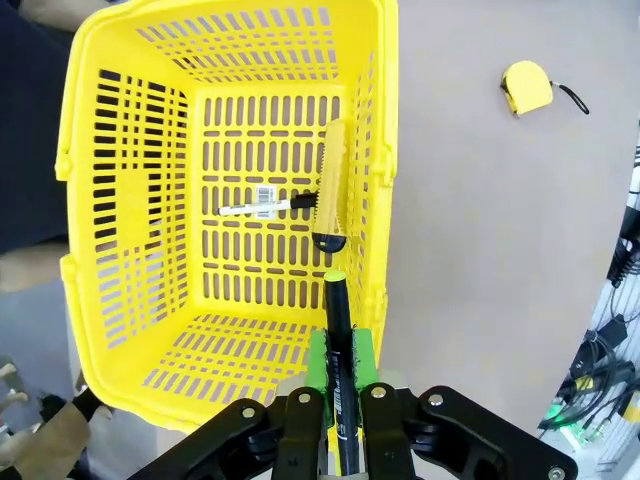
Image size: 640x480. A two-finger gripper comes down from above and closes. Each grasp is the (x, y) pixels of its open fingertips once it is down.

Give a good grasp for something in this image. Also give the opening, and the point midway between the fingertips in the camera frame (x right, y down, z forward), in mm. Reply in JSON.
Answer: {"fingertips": [[493, 74], [552, 104]], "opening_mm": 85, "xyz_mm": [244, -180, 353]}

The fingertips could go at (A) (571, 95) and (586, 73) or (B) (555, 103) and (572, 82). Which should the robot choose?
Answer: B

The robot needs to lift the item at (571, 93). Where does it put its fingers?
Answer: [[559, 114], [577, 85]]

